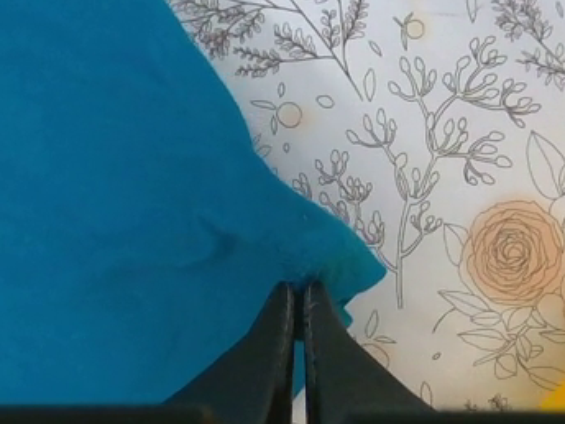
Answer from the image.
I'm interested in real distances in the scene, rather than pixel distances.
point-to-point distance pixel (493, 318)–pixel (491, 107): 8cm.
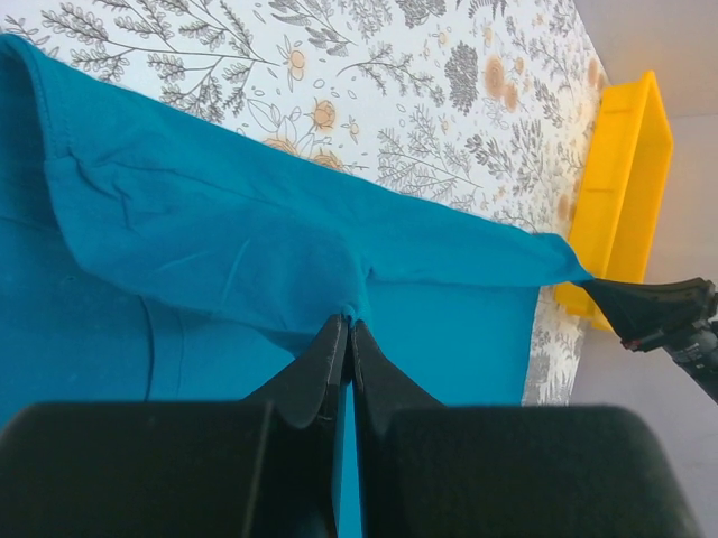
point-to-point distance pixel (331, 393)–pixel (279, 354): 22cm.
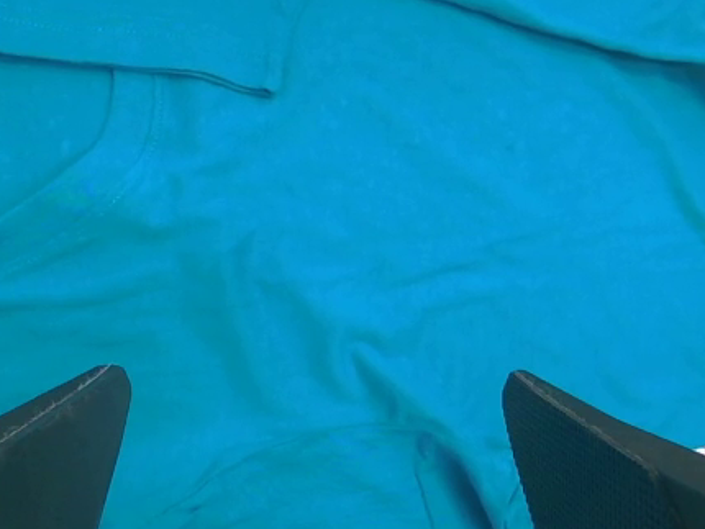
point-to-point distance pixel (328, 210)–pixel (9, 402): 15cm.
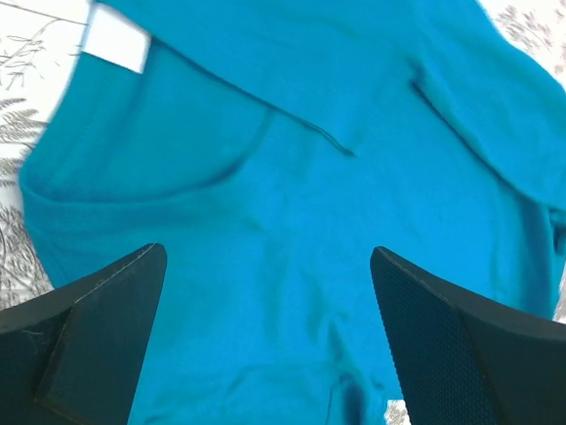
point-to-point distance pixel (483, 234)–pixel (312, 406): 23cm.
